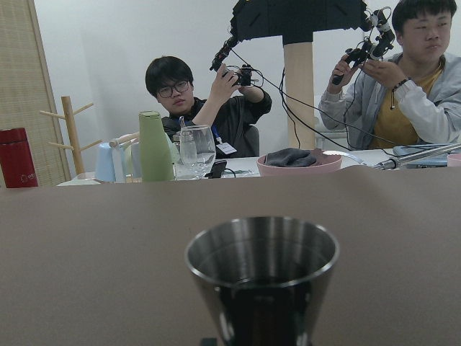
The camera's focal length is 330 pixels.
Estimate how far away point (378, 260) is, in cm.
30.9
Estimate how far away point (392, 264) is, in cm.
29.9
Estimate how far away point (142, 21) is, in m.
2.431
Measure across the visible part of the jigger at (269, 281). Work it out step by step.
True size ≈ 3.8 cm
Endpoints: (195, 281), (328, 281)
Apparent size = 328 - 195 = 133 px
